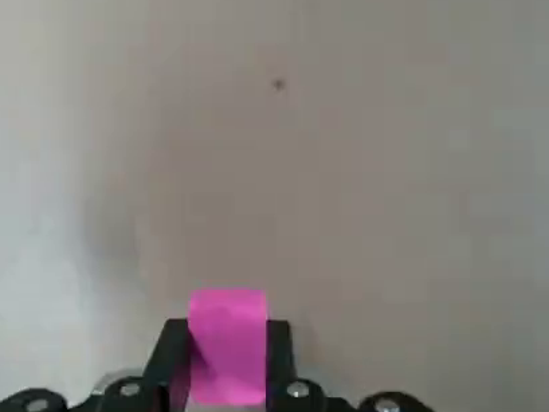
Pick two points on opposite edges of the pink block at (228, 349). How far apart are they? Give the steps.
True span ≈ 3.5 cm
Edge pixels: (228, 289), (228, 404)
Span in the image = 404 - 289 = 115 px
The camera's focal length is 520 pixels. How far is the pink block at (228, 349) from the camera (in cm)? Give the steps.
Depth = focal length × true span / span in the image = 520 × 3.5 / 115 = 15.8 cm
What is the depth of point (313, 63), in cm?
20.0
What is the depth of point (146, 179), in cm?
20.7
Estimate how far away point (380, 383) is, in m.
0.223
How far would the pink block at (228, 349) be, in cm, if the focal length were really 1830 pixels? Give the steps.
Depth = focal length × true span / span in the image = 1830 × 3.5 / 115 = 55.7 cm
